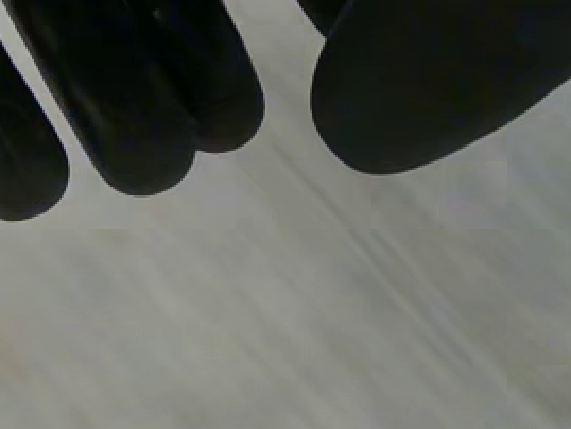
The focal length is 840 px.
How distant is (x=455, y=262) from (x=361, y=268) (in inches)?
2.64

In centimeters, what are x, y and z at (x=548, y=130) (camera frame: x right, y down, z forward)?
(19.3, -6.2, 62.5)

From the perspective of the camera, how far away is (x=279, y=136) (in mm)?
602

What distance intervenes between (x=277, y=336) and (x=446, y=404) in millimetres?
125

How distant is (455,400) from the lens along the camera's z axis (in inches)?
22.79

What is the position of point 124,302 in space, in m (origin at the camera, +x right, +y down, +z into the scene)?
(-0.111, 0.060, 0.567)

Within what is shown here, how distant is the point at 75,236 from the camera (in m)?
0.57

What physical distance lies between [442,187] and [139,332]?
0.24 metres

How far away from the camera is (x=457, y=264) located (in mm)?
597

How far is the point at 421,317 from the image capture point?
588 mm

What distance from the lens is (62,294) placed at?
1.848 ft

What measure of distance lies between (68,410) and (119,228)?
0.418ft

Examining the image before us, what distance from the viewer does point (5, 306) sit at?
557 millimetres

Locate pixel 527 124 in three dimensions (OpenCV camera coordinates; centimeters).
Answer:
(17.7, -6.7, 62.3)

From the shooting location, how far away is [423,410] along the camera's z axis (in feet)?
1.89

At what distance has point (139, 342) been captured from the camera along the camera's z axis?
22.15 inches
